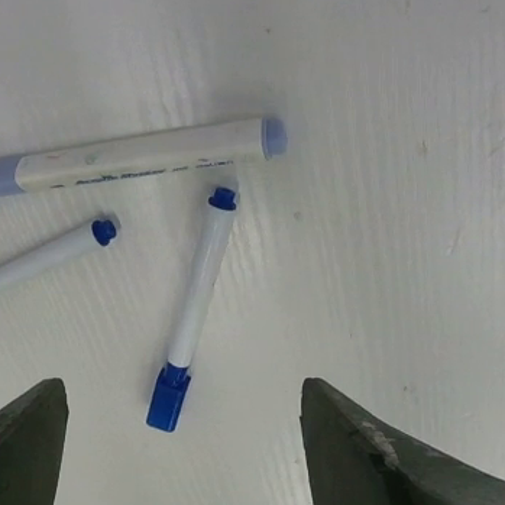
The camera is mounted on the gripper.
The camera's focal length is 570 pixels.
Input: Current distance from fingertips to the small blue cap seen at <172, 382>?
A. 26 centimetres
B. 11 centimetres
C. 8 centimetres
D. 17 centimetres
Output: C
